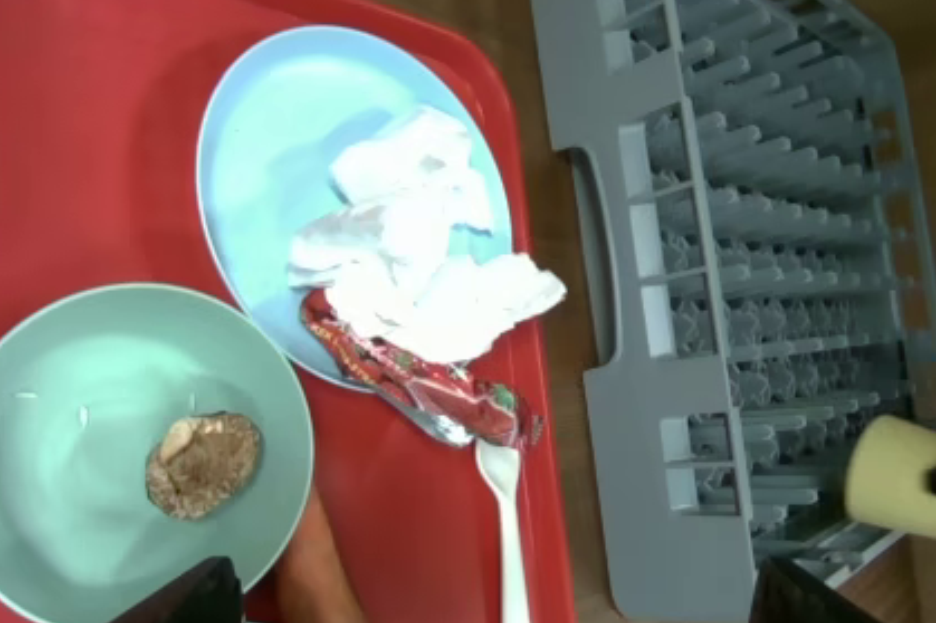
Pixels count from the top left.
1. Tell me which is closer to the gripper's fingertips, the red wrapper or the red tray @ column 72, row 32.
The red wrapper
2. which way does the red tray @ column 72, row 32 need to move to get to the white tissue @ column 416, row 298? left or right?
Right
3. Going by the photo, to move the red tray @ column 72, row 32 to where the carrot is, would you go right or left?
Right
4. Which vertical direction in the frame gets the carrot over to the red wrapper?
Up
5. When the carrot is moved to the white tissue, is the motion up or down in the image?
Up
